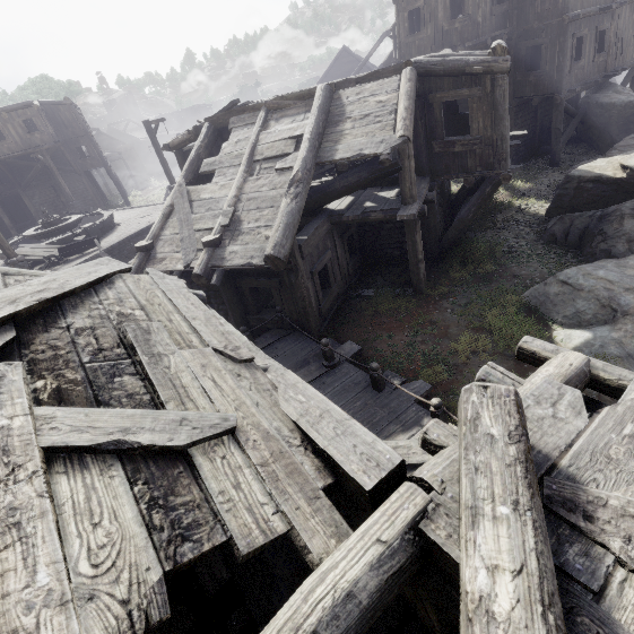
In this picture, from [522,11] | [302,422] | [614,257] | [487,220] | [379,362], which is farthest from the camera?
[522,11]

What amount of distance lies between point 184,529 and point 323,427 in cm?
131

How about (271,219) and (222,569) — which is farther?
(271,219)

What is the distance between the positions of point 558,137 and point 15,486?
72.1 ft

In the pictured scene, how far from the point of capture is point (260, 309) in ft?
34.7

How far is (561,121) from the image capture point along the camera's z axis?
54.2 feet

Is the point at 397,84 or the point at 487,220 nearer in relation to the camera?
the point at 397,84

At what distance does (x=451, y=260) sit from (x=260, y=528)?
35.0 ft

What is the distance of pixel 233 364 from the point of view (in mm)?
3919

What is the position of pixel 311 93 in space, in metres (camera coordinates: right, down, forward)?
(-0.15, -6.69, 10.86)

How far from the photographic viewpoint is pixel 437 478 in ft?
8.07

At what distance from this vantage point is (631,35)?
60.5 feet

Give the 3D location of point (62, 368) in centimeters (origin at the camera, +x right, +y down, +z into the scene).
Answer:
(-212, 43, 308)

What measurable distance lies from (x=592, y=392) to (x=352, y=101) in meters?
9.21

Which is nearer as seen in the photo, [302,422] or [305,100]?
[302,422]

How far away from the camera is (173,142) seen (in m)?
14.0

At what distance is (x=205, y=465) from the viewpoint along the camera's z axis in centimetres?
261

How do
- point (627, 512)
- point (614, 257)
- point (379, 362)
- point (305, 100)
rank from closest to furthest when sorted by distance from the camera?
point (627, 512) < point (379, 362) < point (614, 257) < point (305, 100)

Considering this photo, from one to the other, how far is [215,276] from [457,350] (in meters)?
6.12

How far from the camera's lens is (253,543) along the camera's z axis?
2.26m

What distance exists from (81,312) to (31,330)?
0.56 m

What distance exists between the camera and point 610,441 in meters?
2.61

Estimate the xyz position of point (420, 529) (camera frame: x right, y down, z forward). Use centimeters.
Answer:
(65, 132, 223)
